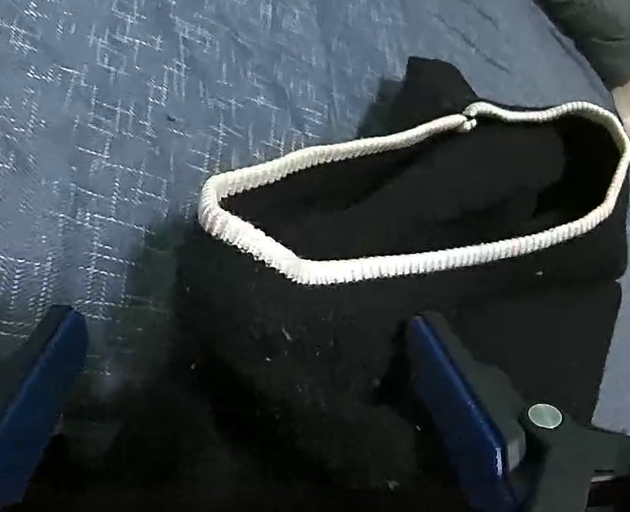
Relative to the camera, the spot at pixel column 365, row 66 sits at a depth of 12 in.
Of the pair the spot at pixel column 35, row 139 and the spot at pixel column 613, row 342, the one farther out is the spot at pixel column 613, row 342.
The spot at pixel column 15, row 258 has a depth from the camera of 5 in.
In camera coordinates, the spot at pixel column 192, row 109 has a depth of 7 in.
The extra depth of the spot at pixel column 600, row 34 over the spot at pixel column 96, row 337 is 27 in.
